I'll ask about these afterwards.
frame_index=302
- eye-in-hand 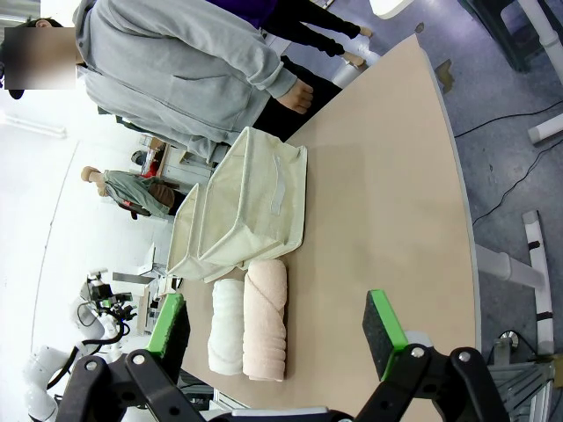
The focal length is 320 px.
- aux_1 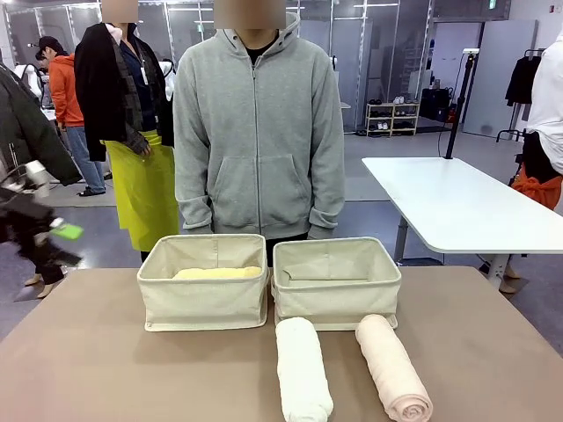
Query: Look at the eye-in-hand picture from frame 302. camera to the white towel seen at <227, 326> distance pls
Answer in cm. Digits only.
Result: 64.4
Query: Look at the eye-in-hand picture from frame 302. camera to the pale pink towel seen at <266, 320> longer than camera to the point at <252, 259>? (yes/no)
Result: no
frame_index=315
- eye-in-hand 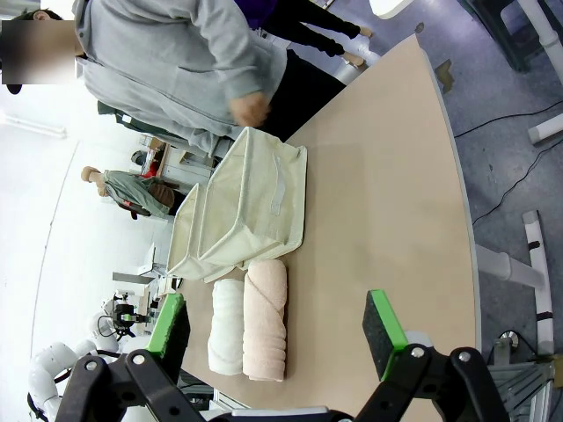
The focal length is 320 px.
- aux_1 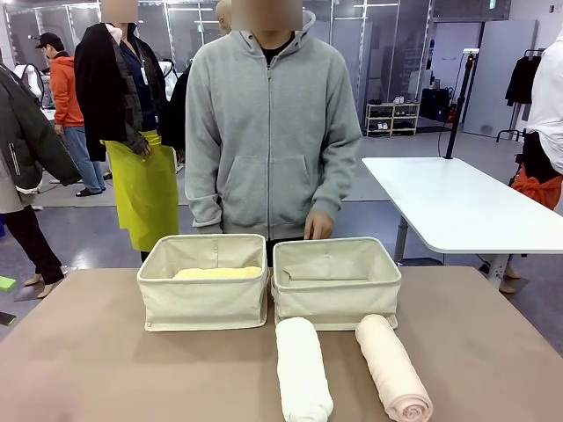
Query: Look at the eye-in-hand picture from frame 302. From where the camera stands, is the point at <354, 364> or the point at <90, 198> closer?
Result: point at <354, 364>
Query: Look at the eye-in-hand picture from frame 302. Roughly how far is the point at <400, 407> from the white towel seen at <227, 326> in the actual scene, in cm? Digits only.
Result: 61.8
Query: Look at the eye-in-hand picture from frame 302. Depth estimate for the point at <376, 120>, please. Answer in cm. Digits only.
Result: 46.8
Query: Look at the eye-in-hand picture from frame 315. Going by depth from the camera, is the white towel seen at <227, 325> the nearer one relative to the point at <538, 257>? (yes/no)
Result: yes
